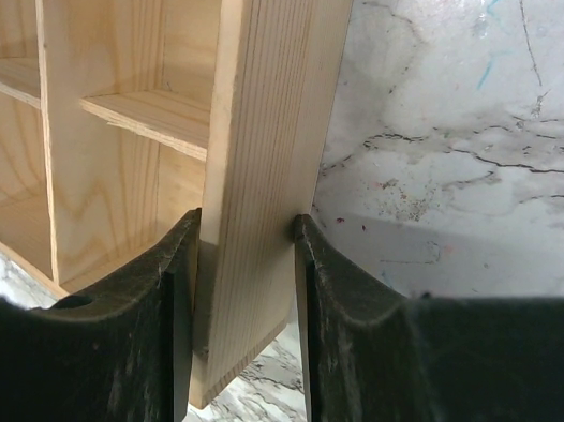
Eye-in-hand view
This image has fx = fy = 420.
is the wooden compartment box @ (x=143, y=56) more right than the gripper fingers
nope
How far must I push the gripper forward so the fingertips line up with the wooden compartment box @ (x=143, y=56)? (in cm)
5.8 cm
